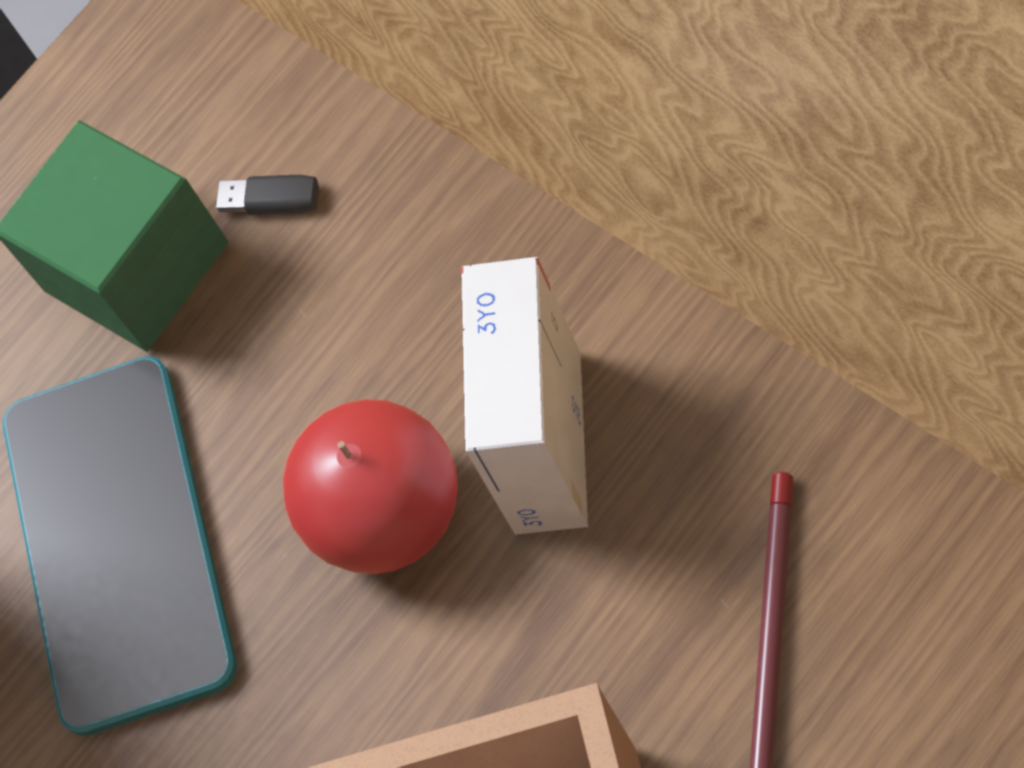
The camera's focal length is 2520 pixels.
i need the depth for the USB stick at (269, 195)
I'd say 99.1 centimetres.
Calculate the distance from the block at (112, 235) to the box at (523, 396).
Approximately 18.9 centimetres.
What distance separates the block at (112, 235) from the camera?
94.4 centimetres or so.
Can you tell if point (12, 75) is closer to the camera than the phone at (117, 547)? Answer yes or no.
No.
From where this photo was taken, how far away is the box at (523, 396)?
The box at (523, 396) sits about 85.2 centimetres away.
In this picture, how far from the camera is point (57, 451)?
I'd estimate 96.5 centimetres.
